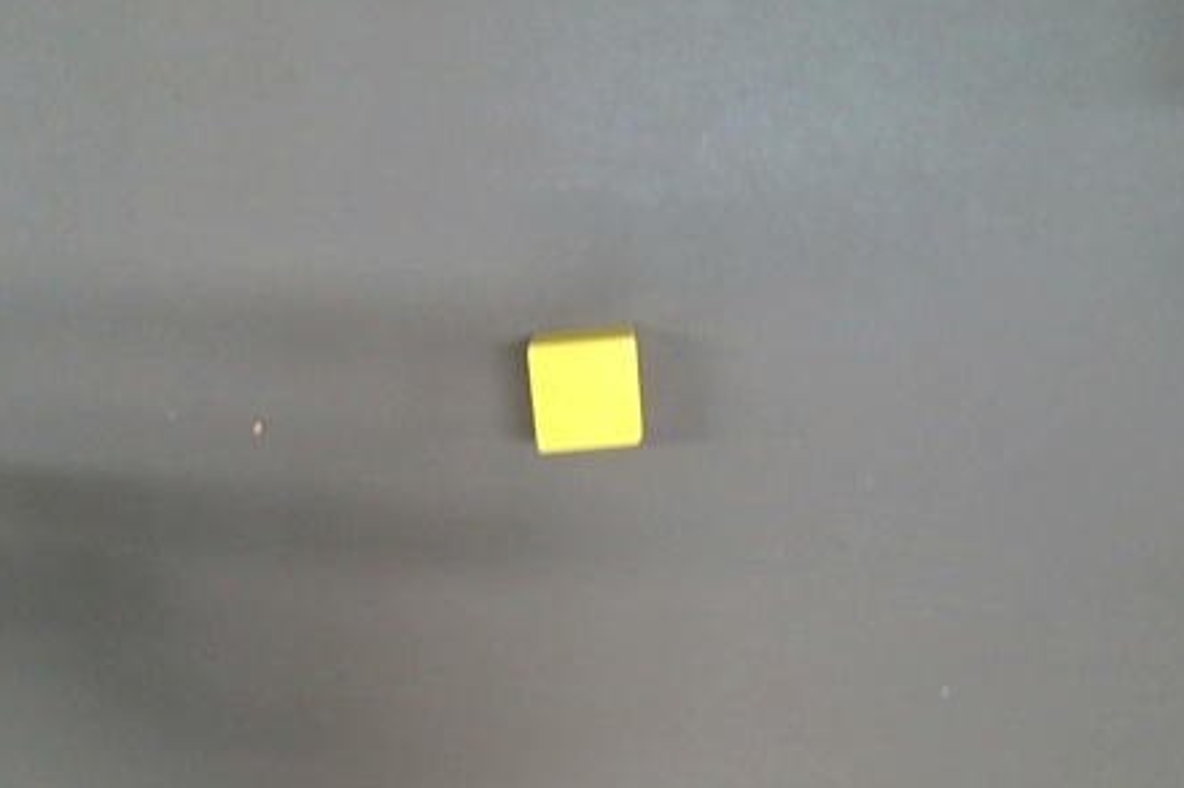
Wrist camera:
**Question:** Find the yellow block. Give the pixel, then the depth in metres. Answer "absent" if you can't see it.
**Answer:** x=582, y=396, 0.478m

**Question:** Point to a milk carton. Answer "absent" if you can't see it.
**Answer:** absent

